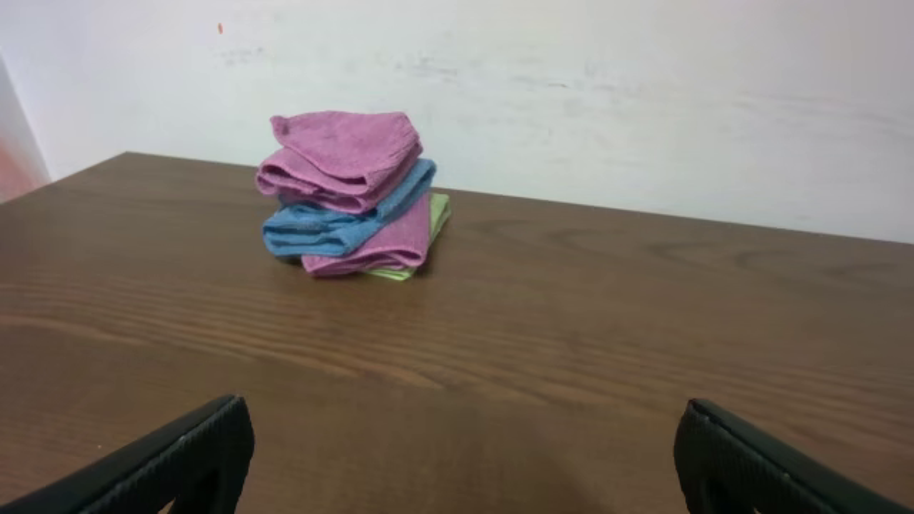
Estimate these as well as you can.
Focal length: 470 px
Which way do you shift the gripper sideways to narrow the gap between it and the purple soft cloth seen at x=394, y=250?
Left
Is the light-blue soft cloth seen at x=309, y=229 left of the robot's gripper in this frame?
Yes
